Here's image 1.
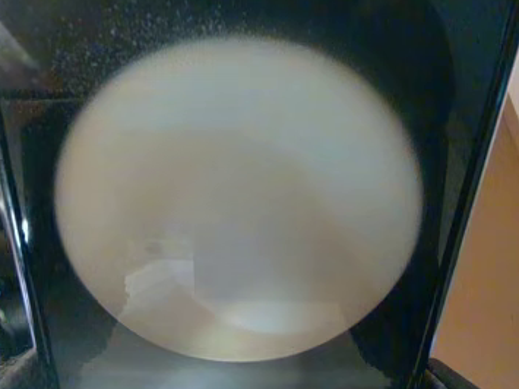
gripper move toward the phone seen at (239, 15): 0.1 cm right, 6.8 cm up and 0.1 cm back
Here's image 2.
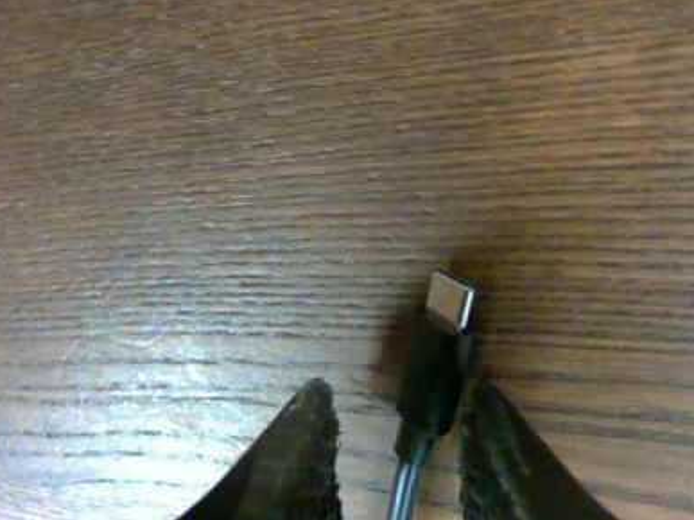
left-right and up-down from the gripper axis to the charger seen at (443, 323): 0.6 cm right and 1.3 cm up
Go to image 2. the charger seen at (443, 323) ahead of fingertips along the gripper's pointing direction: 0.6 cm
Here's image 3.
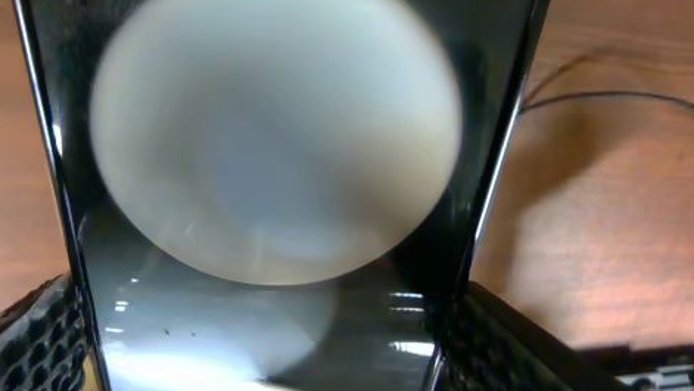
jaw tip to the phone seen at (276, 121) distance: 4.2 cm
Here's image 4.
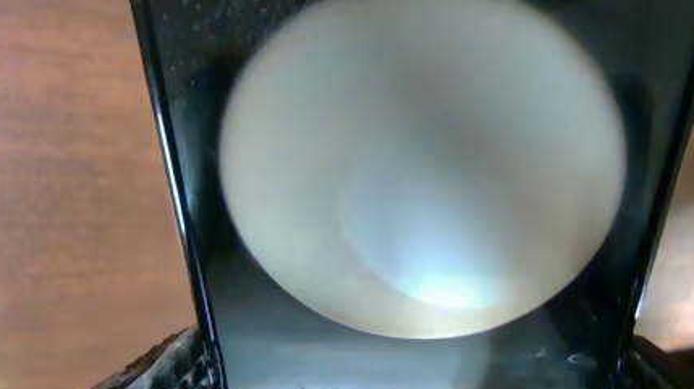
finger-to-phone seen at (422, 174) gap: 4.1 cm
